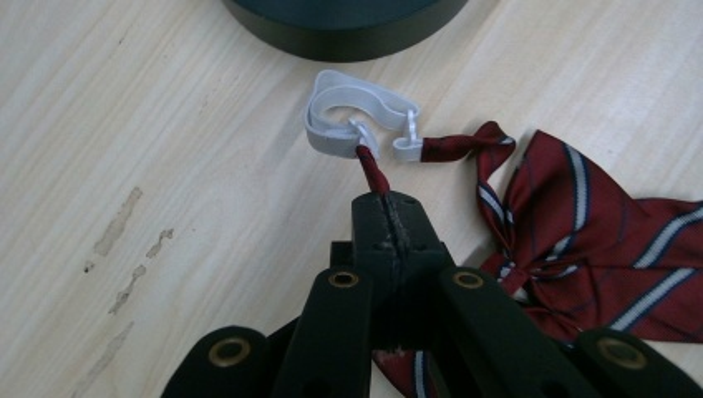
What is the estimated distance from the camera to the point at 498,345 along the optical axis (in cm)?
5.5

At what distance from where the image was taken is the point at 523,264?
0.483 ft

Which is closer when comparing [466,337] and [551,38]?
[466,337]

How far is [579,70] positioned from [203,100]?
182 mm

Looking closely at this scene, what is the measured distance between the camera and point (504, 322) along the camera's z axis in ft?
0.20

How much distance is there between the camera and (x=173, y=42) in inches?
7.20

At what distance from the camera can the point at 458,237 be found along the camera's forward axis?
0.17 meters

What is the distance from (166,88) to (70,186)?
7.1 centimetres

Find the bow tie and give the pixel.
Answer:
(584, 241)

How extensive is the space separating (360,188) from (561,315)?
10.4 cm

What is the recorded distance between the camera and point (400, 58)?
0.568 feet

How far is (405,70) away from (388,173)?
51 mm

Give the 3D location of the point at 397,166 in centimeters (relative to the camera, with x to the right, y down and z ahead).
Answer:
(2.2, -1.5, 17.0)

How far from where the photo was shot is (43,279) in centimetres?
18.0

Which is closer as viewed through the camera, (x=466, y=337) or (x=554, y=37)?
(x=466, y=337)

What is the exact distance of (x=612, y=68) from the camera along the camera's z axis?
0.542 ft

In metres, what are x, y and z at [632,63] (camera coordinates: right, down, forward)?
(0.131, -0.062, 0.165)

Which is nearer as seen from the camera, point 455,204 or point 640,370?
point 640,370
